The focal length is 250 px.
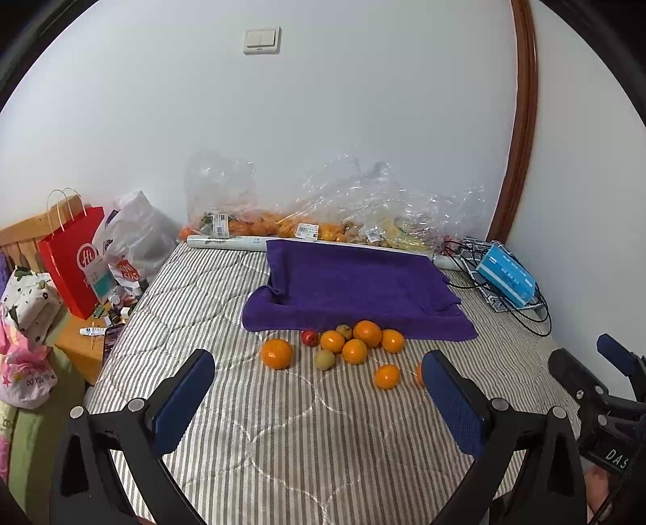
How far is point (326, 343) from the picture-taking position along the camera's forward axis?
332 mm

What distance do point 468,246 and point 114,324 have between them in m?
0.995

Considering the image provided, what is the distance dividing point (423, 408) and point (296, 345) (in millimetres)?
199

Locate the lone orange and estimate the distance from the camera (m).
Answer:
(277, 353), 0.300 m

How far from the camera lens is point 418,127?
53.3 cm

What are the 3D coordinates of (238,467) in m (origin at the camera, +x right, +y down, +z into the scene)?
(-0.085, 0.196, 0.196)

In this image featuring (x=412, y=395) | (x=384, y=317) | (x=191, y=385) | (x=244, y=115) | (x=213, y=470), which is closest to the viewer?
(x=191, y=385)

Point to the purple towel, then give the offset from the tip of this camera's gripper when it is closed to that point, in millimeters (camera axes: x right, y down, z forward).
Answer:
(355, 290), offset (67, -16, 327)

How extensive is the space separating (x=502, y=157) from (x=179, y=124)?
97.0cm

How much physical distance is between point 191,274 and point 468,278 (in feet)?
2.107

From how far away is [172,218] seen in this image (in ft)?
2.067

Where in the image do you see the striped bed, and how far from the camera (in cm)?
[282, 436], 23.5 cm

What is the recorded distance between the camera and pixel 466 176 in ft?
2.010

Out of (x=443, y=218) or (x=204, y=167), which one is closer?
(x=204, y=167)

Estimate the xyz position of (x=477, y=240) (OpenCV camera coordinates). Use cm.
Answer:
(53.8, -13.7, 71.6)

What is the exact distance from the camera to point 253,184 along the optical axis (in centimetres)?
50.1

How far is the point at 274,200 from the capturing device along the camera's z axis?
0.625m

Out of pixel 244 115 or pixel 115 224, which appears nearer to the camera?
pixel 115 224

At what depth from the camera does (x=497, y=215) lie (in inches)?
26.62

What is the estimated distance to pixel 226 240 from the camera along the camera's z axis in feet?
1.720
